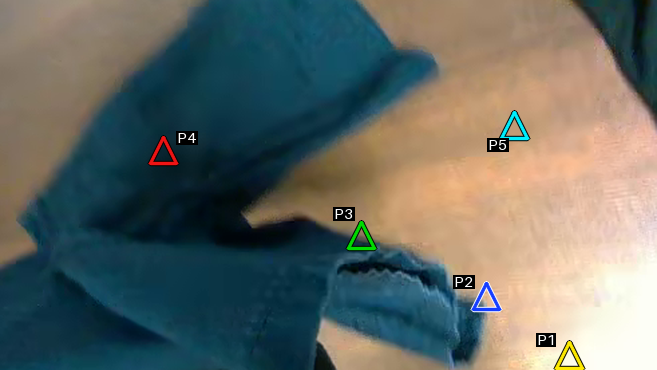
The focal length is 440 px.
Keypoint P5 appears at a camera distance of 0.357 metres.
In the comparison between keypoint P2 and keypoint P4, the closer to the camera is keypoint P2.
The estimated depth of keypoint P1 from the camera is 0.331 metres.
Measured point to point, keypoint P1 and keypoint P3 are 0.180 metres apart.
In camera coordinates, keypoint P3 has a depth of 0.392 metres.
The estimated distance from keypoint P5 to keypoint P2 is 0.137 metres.
